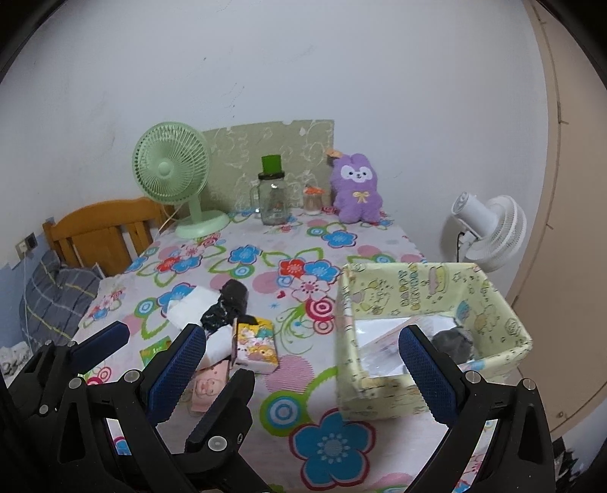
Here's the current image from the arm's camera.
For the spot at pixel 304,297 versus the spot at pixel 187,104, closer to the camera is the spot at pixel 304,297.
The depth of the spot at pixel 338,232 is 57.0 centimeters.
The spot at pixel 337,137 sits 63.3 centimeters from the camera.
The distance between the lens and the spot at pixel 257,85 is 54.0 centimeters.
